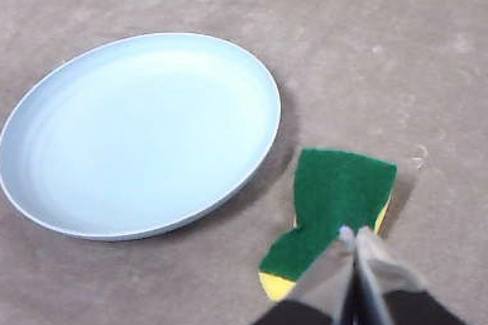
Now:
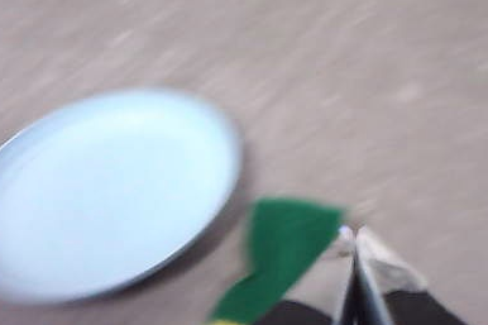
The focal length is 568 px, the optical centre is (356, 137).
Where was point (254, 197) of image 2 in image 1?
[299, 148]
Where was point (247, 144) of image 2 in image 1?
[290, 91]
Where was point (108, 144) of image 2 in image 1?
[147, 86]
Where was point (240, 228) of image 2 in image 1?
[285, 179]
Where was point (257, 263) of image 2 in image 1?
[305, 216]
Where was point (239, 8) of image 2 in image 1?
out of view
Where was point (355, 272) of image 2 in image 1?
on the gripper
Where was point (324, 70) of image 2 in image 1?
[370, 17]
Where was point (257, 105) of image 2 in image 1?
[300, 52]
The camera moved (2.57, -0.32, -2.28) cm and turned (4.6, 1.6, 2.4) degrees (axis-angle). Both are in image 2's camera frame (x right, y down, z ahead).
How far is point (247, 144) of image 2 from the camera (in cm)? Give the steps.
Same point in image 1: (290, 91)
Lens distortion: small
Corrected for the turn = (290, 91) rotated by (-4.6, -1.6, -2.4) degrees = (273, 140)
Shift in x = 273 - 247 = 26 px
Pixels from centre = 273 - 356 = -83 px
Depth = (focal length * move right - pixels from centre * move ahead) / shift = (568 * 2.57 - (-83) * (-2.28)) / 26 = (1459.76 - 189.24) / 26 = 1270.52 / 26 = 48.9 cm
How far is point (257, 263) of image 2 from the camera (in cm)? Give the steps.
Same point in image 1: (305, 216)
Lens distortion: small
Corrected for the turn = (305, 216) rotated by (-4.6, -1.6, -2.4) degrees = (292, 266)
Shift in x = 292 - 257 = 35 px
Pixels from centre = 292 - 356 = -64 px
Depth = (focal length * move right - pixels from centre * move ahead) / shift = (568 * 2.57 - (-64) * (-2.28)) / 35 = (1459.76 - 145.92) / 35 = 1313.84 / 35 = 37.5 cm
